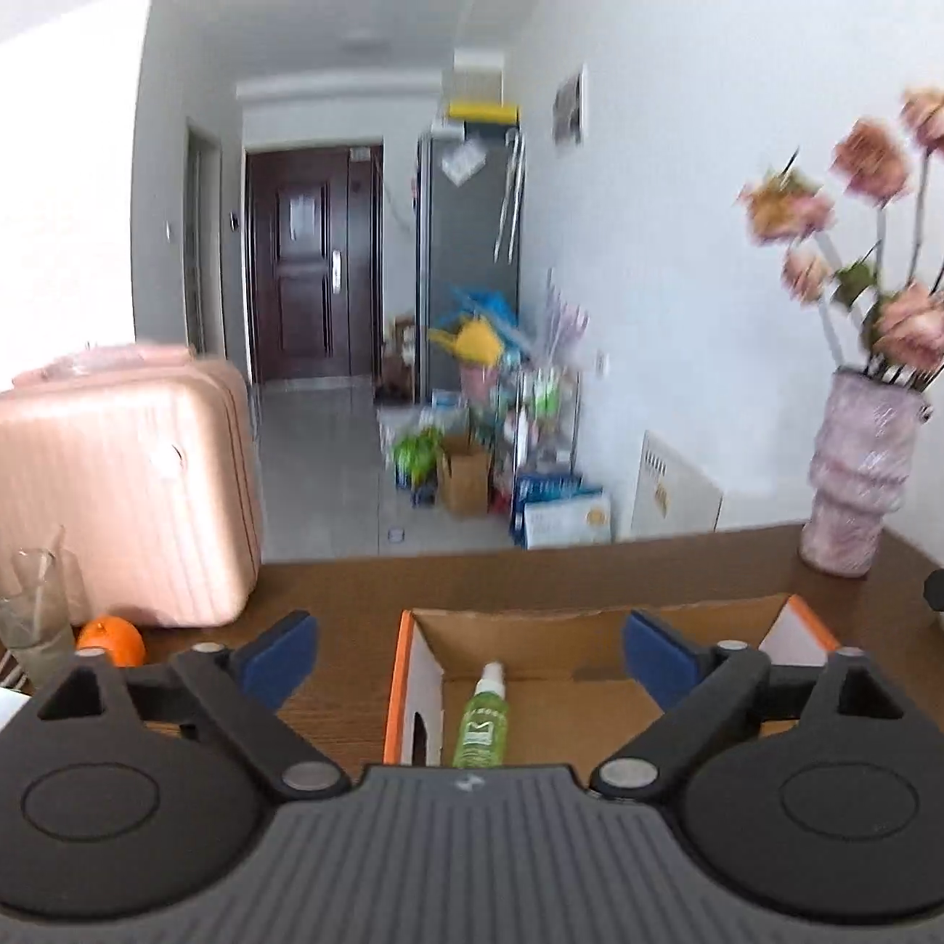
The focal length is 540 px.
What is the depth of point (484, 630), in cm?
40.3
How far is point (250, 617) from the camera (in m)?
0.477
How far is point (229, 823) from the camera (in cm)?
4.7
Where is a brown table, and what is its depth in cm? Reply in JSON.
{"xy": [345, 589], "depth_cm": 53.3}
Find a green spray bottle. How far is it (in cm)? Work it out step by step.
Pixel: (481, 719)
Endpoints: (463, 711), (508, 720)
Apparent span = √((508 − 463)² + (720 − 711)²) = 46 px
Actual span ≈ 3.1 cm
Distance from the camera = focal length × actual span / apparent span = 540 × 3.1 / 46 = 36.4 cm
